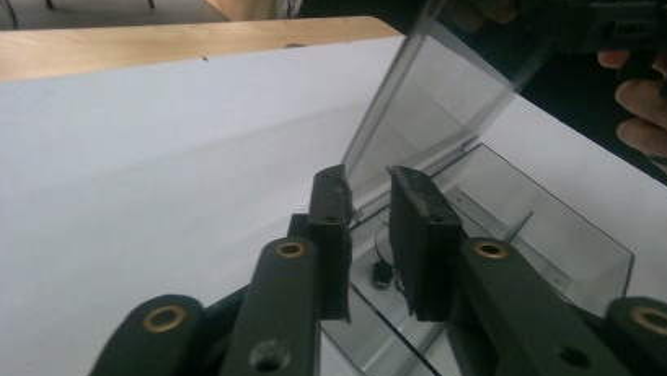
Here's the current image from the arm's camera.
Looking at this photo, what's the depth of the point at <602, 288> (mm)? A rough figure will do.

222

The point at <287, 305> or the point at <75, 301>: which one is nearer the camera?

point at <287, 305>

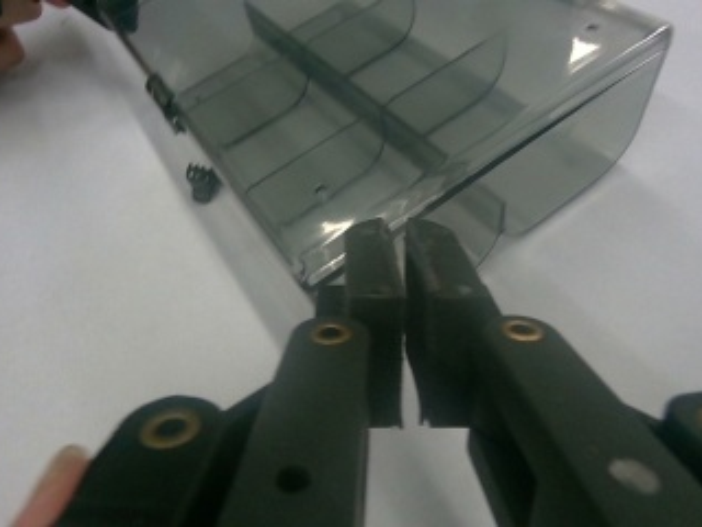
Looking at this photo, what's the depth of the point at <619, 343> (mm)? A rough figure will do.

132

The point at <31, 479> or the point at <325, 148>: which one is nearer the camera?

point at <31, 479>

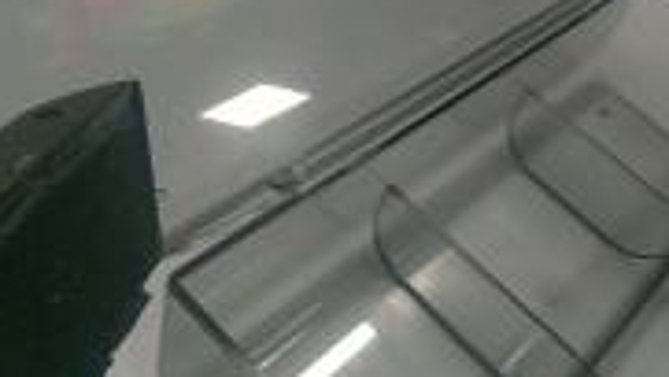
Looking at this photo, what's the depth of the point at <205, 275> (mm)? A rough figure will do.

143

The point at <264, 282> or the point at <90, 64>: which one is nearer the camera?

point at <264, 282>

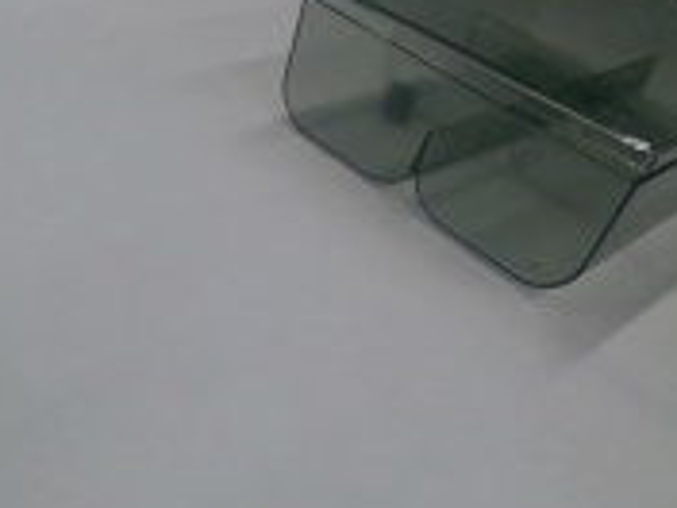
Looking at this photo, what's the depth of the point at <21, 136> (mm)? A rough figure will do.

248

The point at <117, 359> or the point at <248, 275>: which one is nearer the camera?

point at <117, 359>

